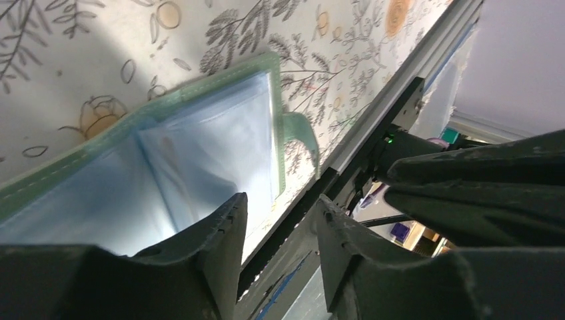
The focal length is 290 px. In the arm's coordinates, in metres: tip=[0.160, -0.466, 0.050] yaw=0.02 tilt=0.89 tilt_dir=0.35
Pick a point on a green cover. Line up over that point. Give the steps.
Green cover: at (22, 189)
Where the gripper would land: (246, 179)
Offset right in the image ≈ -0.084 m
Offset up in the image ≈ 0.048 m, ignoring height (the point only appears below the landing spot because of the viewpoint)
Image right, in the arm's axes = (cos(yaw), sin(yaw)) = (cos(0.02), sin(0.02)) = (1.000, 0.020)
Image up, in the arm's axes = (-sin(yaw), cos(yaw)) = (-0.020, 1.000)
Move = offset right * image right + offset up * image up = -0.084 * (1.000, 0.020) + 0.048 * (-0.020, 1.000) = (-0.085, 0.046) m
Goal = tip + move = (0.160, -0.466) + (-0.085, 0.046) = (0.075, -0.420) m
Distance to move = sqrt((-0.085)^2 + 0.046^2) = 0.097 m
Lined up already (within 0.02 m)? 0.097 >= 0.02, so no
